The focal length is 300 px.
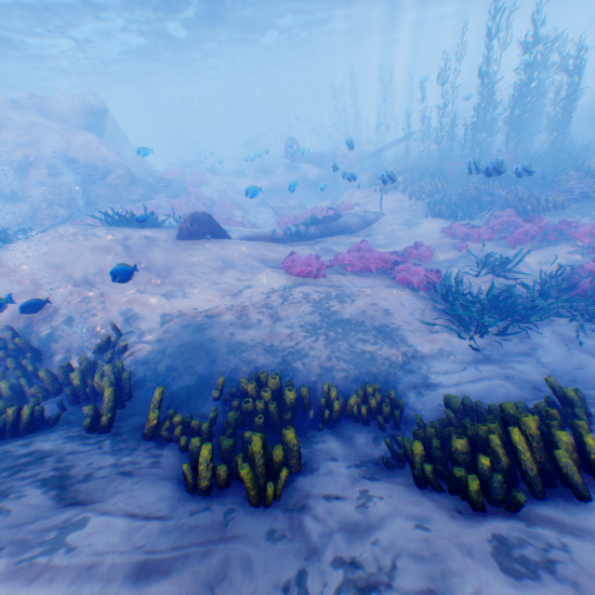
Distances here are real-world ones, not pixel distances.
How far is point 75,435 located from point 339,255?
8.11 m

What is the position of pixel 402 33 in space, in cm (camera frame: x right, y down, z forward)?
(1475, -3731, 4197)

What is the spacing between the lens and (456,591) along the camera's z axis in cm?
191

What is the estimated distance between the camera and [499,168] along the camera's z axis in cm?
915

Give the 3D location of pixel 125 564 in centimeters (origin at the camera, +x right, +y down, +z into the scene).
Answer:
(-132, 206, 229)

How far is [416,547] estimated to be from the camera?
231 centimetres

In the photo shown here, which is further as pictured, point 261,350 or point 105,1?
point 105,1

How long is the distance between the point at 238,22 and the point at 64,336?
1245 inches

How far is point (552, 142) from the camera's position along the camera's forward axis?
48.9 feet

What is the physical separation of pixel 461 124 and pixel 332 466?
133 feet

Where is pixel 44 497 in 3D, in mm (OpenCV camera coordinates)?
(-2338, 1849, 2746)

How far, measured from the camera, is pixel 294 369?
618 centimetres

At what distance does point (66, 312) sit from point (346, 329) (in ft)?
22.6

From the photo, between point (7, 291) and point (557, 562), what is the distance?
35.9 ft

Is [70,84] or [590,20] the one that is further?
[590,20]

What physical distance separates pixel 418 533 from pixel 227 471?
77.8 inches

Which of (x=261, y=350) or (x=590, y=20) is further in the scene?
(x=590, y=20)

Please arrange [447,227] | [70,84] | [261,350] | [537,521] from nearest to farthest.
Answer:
[537,521] < [261,350] < [447,227] < [70,84]

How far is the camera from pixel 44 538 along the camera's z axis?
7.93ft

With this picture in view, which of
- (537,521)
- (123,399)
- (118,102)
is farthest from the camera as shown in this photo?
(118,102)

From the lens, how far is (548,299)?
7930 mm

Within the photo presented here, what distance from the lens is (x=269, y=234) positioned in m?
12.0

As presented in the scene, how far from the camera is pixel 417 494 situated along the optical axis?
3.12m
